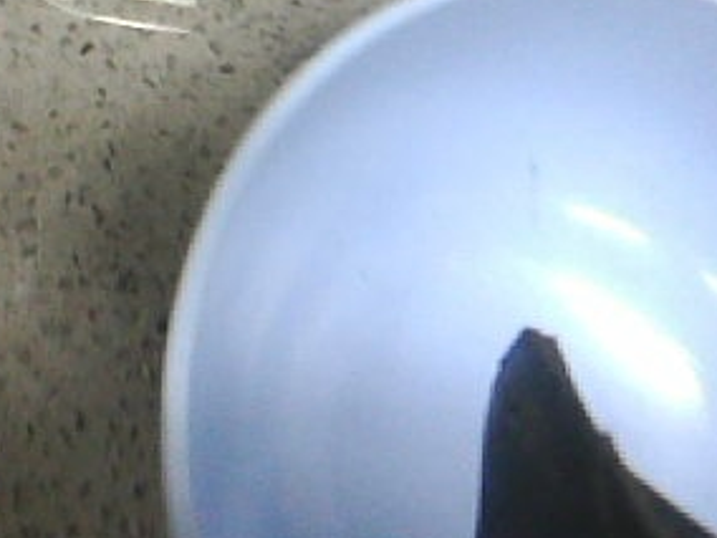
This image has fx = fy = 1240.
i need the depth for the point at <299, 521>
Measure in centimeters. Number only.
19.0
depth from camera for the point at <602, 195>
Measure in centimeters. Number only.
20.9
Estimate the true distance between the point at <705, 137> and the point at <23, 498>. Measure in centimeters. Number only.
12.0
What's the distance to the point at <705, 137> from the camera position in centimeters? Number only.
20.2
